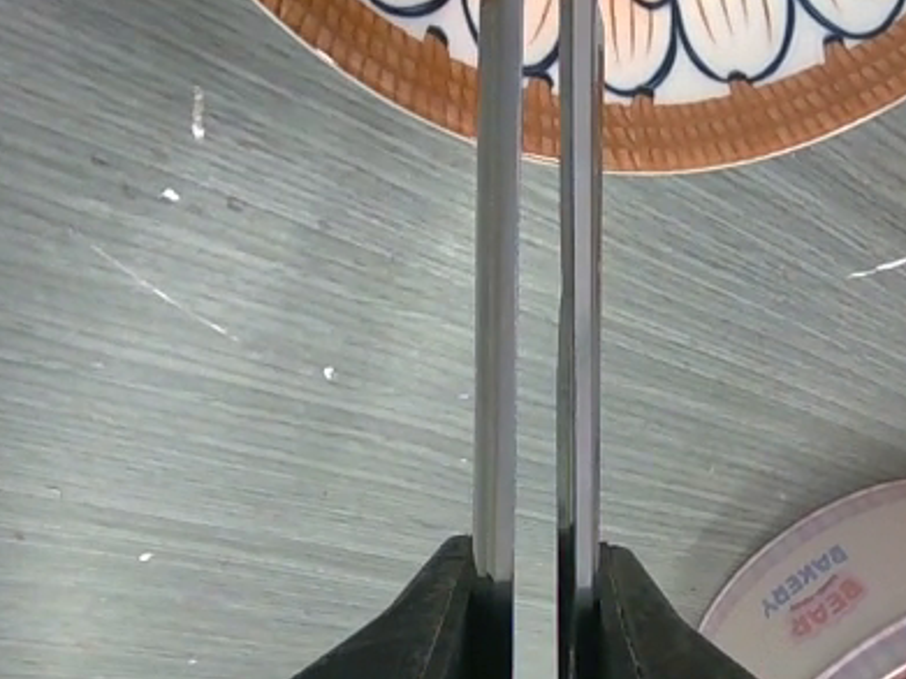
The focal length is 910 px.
Q1. Forward distance along the gripper's pointing direction, fingertips to the plate @ (775, 117)?
A1. Along where the gripper points, the separation between its tips and the plate @ (775, 117) is 0.084 m.

Q2. Should you shift left or right to be lined up with the plate @ (775, 117)?
A2. To center on the plate @ (775, 117), the arm must translate right.

